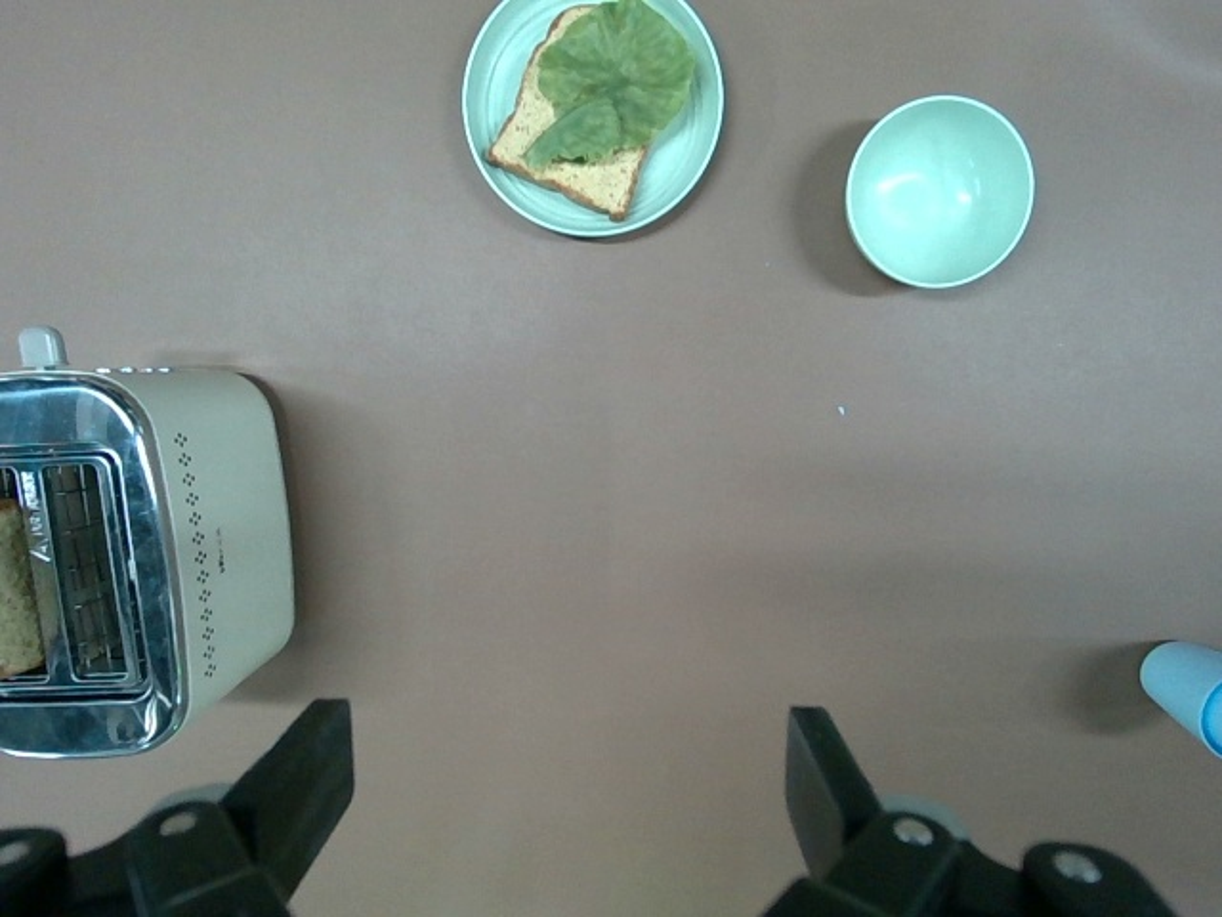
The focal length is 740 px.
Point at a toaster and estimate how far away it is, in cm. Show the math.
Position in the image: (146, 553)
Endpoints: (147, 369), (147, 749)
Size in pixels = 749 - 369 = 380 px
Actual size: about 25.4 cm
Distance from the camera = focal length * actual size / size in pixels = 740 * 25.4 / 380 = 49.5 cm
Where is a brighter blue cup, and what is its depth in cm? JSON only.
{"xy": [1180, 673], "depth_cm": 58.0}
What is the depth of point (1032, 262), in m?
0.587
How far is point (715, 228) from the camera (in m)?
0.592
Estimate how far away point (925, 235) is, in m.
0.578
